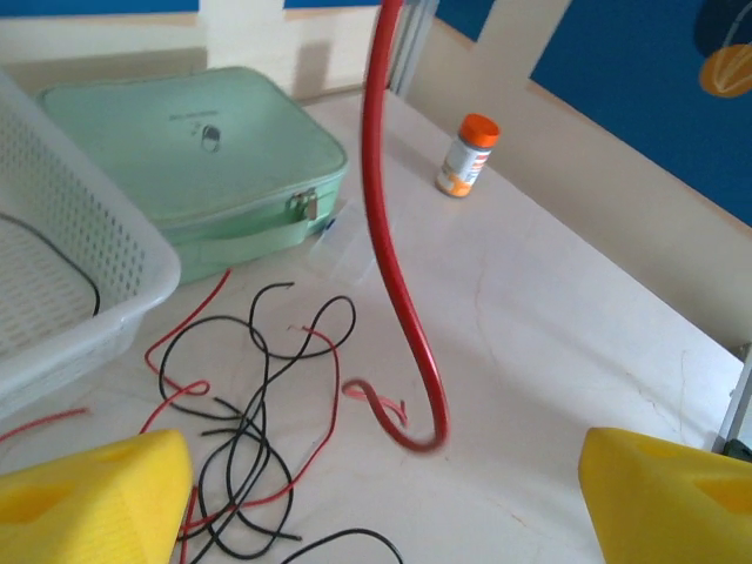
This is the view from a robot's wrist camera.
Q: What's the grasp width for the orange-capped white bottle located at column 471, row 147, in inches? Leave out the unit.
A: 2.0
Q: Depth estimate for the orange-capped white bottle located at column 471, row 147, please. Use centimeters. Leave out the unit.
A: 61.2
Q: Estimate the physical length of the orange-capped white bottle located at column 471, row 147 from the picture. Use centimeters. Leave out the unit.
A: 11.5
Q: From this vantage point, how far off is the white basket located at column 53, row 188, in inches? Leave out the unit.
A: 15.7
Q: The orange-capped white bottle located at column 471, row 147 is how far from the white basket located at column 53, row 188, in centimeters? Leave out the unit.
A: 47.0
